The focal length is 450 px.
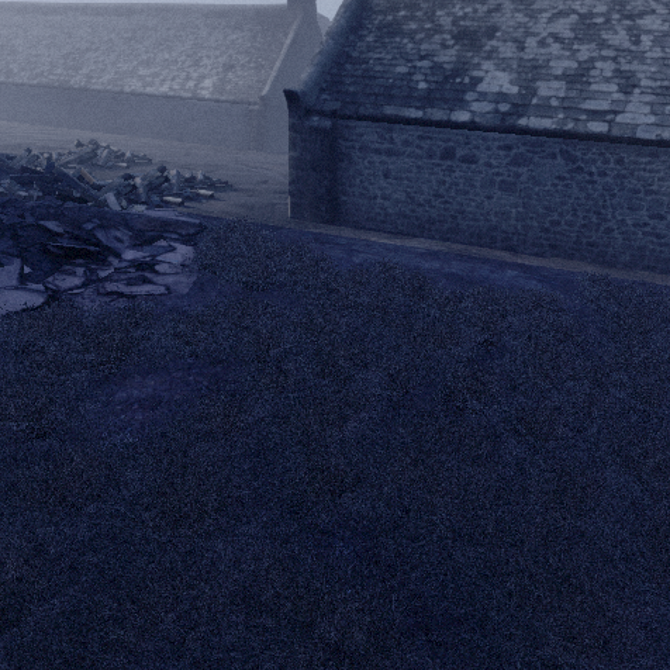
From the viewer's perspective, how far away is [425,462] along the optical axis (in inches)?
147

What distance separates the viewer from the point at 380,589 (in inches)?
110

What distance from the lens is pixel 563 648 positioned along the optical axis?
90.8 inches

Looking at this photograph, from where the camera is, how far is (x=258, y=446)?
13.5 feet

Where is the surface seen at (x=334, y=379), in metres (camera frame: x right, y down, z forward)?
(0.02, 0.53, 5.32)

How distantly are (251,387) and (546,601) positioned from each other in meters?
3.15

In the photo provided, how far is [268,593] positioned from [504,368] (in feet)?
13.0

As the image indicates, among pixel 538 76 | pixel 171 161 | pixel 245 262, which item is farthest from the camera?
pixel 171 161

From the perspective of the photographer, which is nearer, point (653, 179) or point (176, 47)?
point (653, 179)

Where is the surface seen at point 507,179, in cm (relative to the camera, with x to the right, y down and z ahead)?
(426, -381, 1076)

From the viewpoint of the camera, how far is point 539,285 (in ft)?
29.6

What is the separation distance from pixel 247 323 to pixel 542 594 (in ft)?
15.6

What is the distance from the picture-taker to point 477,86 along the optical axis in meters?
10.9

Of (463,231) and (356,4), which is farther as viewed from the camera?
(356,4)

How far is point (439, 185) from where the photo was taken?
453 inches

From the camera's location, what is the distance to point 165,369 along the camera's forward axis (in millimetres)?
5659

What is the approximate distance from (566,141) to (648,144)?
5.41 feet

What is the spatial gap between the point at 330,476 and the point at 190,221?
8.95 m

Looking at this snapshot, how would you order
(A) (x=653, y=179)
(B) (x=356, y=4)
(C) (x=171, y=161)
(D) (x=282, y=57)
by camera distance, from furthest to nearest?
(D) (x=282, y=57) → (C) (x=171, y=161) → (B) (x=356, y=4) → (A) (x=653, y=179)

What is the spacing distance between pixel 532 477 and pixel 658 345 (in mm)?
3935

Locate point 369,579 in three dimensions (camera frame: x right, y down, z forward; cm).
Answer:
(25, 169, 308)

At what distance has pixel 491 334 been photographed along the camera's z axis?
6.27 metres

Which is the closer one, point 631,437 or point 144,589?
point 144,589
